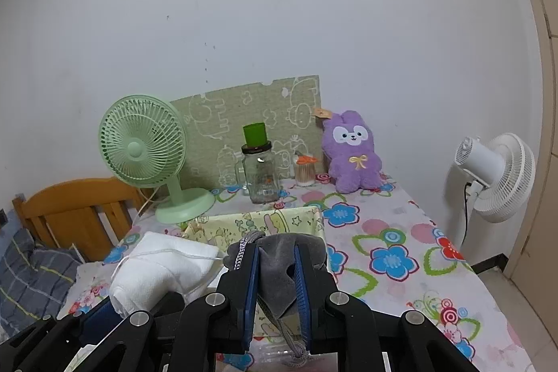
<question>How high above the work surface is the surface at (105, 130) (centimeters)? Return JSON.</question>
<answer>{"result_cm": 26.3}</answer>
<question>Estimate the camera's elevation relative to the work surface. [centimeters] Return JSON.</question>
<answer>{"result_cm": 27.4}</answer>
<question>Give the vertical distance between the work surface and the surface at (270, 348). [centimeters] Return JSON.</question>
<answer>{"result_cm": 0.0}</answer>
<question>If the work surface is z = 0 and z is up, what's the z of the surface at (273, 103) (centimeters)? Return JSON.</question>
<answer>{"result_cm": 21.7}</answer>
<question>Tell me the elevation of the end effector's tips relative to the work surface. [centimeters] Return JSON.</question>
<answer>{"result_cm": 18.7}</answer>
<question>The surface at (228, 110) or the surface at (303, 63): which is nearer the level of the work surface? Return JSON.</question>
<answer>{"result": "surface at (228, 110)"}</answer>
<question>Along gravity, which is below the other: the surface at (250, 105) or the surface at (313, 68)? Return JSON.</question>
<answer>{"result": "surface at (250, 105)"}</answer>
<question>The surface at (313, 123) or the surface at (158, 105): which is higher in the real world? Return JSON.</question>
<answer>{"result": "surface at (158, 105)"}</answer>
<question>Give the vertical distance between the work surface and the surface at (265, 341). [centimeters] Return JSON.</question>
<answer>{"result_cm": 0.0}</answer>
